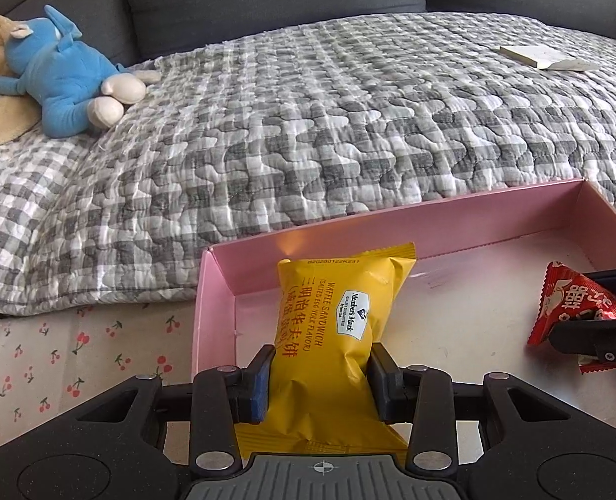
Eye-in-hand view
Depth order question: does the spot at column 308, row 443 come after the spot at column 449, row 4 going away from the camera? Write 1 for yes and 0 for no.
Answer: 0
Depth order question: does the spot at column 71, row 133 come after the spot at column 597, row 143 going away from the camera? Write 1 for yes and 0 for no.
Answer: 1
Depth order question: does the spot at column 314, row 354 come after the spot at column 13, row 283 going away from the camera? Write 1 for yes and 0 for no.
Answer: 0
